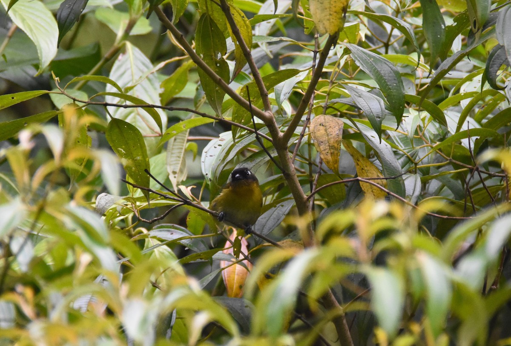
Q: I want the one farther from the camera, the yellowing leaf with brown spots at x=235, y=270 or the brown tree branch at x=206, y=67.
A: yellowing leaf with brown spots
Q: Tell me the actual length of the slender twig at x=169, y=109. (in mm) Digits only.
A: 232
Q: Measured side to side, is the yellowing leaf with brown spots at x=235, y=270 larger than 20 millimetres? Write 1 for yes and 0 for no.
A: 1
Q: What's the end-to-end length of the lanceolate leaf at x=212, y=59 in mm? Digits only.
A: 113
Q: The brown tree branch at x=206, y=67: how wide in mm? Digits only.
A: 7
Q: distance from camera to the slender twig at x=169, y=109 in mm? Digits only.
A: 818
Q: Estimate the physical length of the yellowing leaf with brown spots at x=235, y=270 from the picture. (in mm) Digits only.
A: 85
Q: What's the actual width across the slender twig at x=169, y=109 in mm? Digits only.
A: 3
